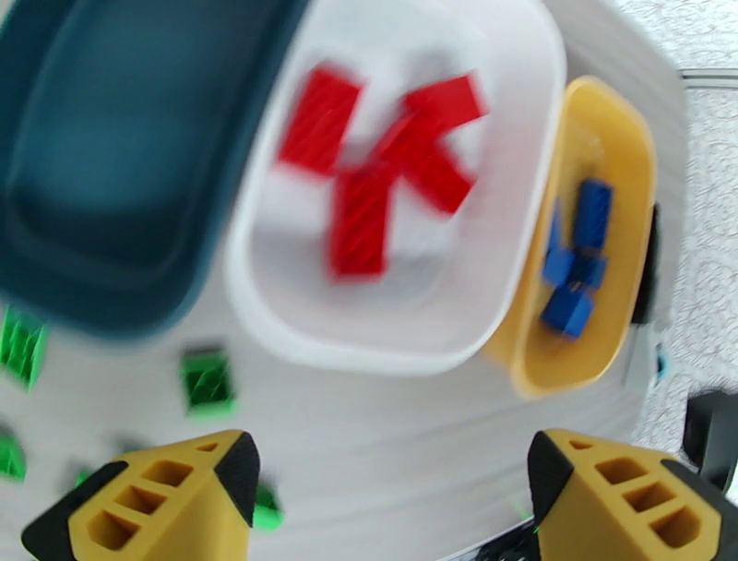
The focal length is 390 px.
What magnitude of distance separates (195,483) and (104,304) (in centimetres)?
14.5

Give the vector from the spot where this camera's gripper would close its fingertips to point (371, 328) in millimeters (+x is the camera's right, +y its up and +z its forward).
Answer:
(-8, 15, 147)

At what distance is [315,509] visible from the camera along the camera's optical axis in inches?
11.04

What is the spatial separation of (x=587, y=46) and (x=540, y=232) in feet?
0.840

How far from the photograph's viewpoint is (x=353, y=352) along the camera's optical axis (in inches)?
7.47

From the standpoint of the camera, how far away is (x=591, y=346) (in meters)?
0.333

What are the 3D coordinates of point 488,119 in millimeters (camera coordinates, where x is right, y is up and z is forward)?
(78, 110, 253)

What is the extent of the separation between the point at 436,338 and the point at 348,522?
8.23 inches

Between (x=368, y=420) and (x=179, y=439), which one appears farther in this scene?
(x=368, y=420)

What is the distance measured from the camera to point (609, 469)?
0.067m

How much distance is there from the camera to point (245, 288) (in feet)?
0.515

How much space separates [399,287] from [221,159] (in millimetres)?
146

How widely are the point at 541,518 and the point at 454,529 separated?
0.381 meters

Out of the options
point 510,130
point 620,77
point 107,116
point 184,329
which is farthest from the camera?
point 620,77

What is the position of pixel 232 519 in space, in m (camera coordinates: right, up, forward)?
(-0.035, -0.058, 0.072)

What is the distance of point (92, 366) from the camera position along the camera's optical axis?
0.184 metres

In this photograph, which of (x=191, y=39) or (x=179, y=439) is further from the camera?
(x=179, y=439)

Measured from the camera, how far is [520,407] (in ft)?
1.200

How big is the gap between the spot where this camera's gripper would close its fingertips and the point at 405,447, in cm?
23.8

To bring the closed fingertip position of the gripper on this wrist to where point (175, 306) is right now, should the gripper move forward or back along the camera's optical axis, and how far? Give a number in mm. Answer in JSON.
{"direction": "forward", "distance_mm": 55}

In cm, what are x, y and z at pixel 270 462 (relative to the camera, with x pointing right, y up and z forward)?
(-8.1, -13.9, 25.3)

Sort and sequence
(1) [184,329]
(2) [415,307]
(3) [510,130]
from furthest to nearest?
1. (2) [415,307]
2. (3) [510,130]
3. (1) [184,329]

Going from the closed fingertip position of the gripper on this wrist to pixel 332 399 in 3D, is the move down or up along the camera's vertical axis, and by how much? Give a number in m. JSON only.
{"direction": "down", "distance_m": 0.040}

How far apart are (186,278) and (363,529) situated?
0.297 metres

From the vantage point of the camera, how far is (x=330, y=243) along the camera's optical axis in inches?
8.71

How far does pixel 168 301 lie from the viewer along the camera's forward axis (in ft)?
0.508
